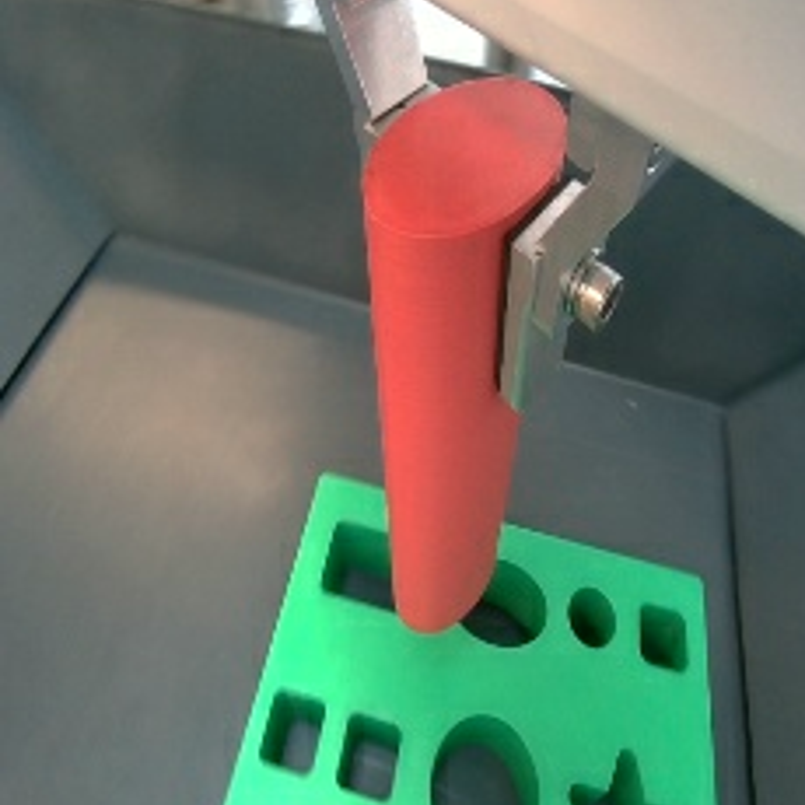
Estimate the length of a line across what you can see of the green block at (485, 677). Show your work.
Physical size ~ 23.2 cm
Opposite edges: (264, 677), (705, 677)
Apparent size = 705 - 264 = 441 px
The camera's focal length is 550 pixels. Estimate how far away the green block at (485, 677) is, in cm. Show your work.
Distance = focal length * physical size / apparent size = 550 * 23.2 / 441 = 28.9 cm
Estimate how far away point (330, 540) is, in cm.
31.3
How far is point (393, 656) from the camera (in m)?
0.286
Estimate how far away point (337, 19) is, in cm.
11.4
